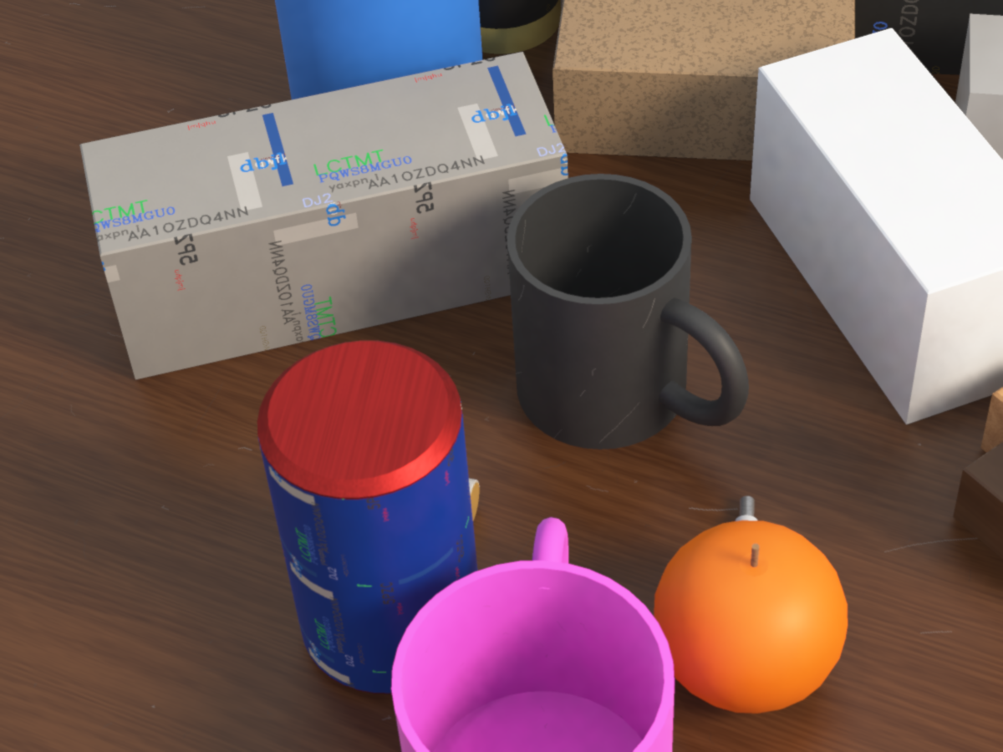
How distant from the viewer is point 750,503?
740 mm

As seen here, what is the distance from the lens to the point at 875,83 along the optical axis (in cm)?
79.0

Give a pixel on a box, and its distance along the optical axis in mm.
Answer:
(318,211), 762 mm

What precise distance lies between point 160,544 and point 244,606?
46mm

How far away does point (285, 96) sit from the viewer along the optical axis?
3.010 ft

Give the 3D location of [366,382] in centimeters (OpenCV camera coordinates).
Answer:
(-4.4, 0.2, 63.6)

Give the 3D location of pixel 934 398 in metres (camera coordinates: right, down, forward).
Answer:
(0.169, 0.009, 0.764)

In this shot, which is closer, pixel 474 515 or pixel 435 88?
pixel 474 515

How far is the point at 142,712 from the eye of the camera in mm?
700

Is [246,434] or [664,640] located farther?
[246,434]

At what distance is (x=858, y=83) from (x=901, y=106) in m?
0.02

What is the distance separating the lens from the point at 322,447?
2.029ft

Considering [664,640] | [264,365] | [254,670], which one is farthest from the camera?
[264,365]

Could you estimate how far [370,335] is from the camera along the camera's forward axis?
2.674ft

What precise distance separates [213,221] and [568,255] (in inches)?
5.50

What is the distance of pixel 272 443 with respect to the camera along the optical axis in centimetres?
62.1

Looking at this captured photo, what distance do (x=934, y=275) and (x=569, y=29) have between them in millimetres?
224

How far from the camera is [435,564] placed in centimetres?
65.0
